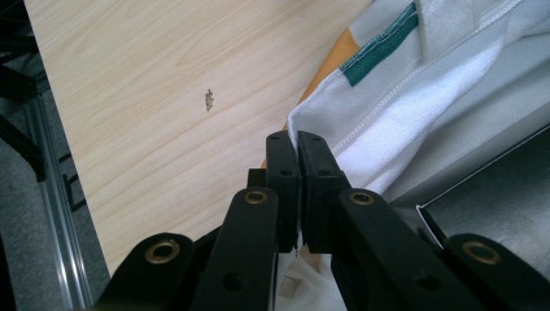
The depth gap between the spot at [522, 82] and the farther spot at [104, 115] is 60 millimetres.
From the lens, the spot at [197, 193] is about 180 millimetres away.
The spot at [240, 117] lies at roughly 185 millimetres from the camera.
The estimated depth of the spot at [14, 272] from the camera is 921 millimetres.
Of the spot at [518, 248] and the spot at [96, 29], the more distant from the viewpoint is the spot at [96, 29].
